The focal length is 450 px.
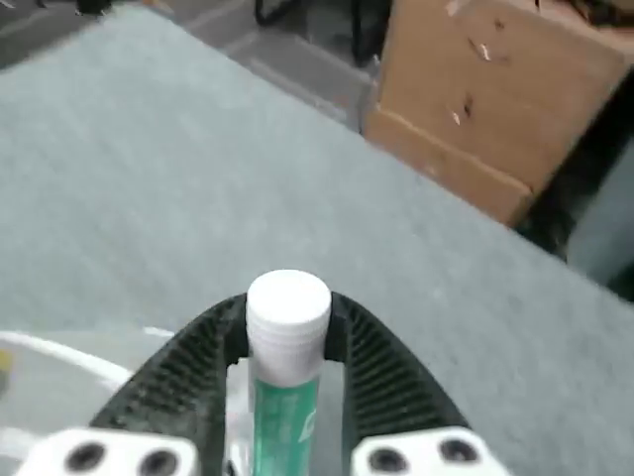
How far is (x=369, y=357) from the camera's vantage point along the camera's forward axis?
0.10m

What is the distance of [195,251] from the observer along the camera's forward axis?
0.42 meters

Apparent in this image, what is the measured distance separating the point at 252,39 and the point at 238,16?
0.500 feet

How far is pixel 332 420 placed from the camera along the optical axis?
1.131ft

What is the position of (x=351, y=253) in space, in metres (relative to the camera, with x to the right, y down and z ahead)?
(0.037, 0.018, 0.428)

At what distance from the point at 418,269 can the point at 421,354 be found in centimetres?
8.2

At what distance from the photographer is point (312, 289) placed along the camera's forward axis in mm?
123

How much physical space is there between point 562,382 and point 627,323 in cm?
9.3

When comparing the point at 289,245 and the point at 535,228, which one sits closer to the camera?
the point at 289,245

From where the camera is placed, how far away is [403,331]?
0.39 m

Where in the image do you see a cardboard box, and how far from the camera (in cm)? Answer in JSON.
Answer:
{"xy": [495, 88], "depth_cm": 98.3}

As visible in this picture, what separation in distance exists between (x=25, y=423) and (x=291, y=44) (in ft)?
5.29

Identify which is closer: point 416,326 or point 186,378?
point 186,378

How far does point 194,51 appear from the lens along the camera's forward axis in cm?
56.7

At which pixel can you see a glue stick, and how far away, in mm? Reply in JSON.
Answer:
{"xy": [287, 307], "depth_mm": 117}

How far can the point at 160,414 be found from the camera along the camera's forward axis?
84 mm

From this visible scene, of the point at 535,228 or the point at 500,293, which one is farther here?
the point at 535,228

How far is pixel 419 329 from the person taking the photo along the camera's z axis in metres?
0.39

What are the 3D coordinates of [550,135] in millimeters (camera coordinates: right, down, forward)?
(512, -212, 971)
